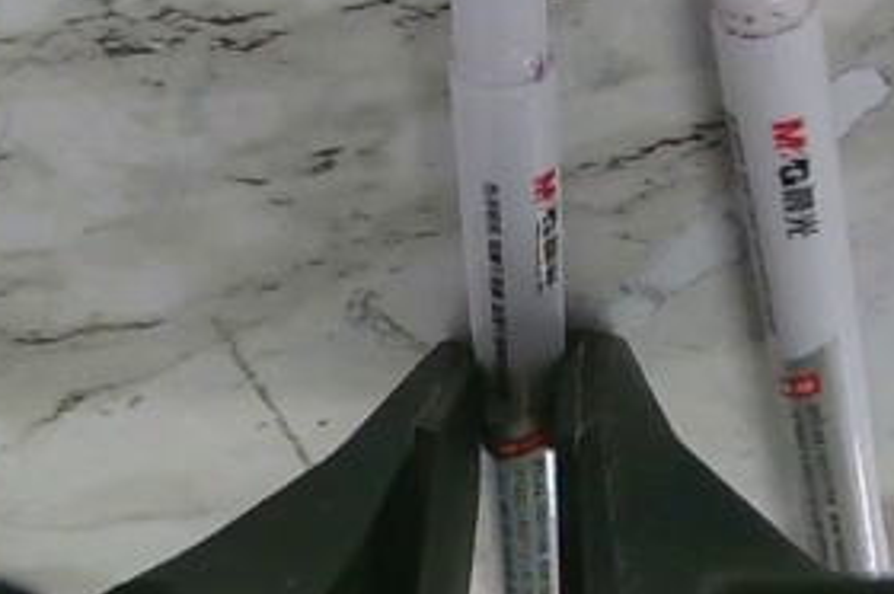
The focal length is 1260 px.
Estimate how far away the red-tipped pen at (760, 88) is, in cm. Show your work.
True size ≈ 1.0 cm
Opposite edges: (721, 95), (828, 77)
Apparent size = sqrt((828 - 721)^2 + (95 - 77)^2) = 109 px
Distance from the camera = focal length * true size / apparent size = 1260 * 1.0 / 109 = 11.6 cm
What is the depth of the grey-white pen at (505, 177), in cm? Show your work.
True size ≈ 1.0 cm
Opposite edges: (457, 179), (559, 175)
Apparent size = sqrt((559 - 457)^2 + (179 - 175)^2) = 102 px
Distance from the camera = focal length * true size / apparent size = 1260 * 1.0 / 102 = 12.4 cm
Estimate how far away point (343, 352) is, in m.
0.148
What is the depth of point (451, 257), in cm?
13.9
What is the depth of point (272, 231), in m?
0.135
